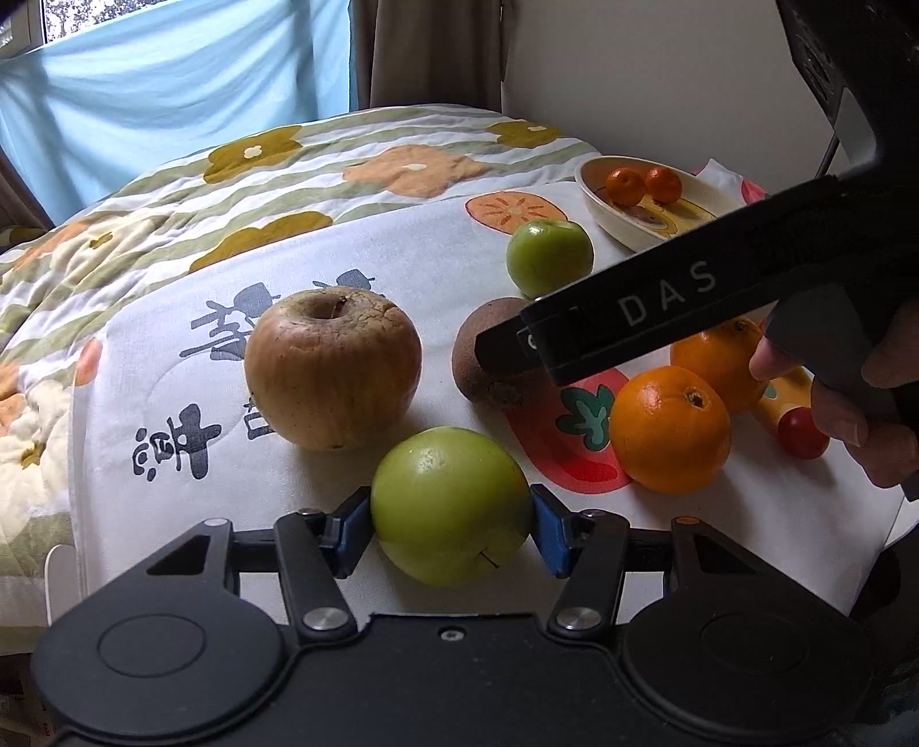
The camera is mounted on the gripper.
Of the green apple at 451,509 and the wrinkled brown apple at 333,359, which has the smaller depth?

the green apple

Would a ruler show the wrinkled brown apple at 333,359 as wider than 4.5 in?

no

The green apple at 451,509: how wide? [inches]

1.9 in

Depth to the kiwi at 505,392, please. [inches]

7.4 in

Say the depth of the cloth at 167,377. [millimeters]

213 mm

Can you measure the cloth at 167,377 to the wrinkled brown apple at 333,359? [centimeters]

14.5 cm

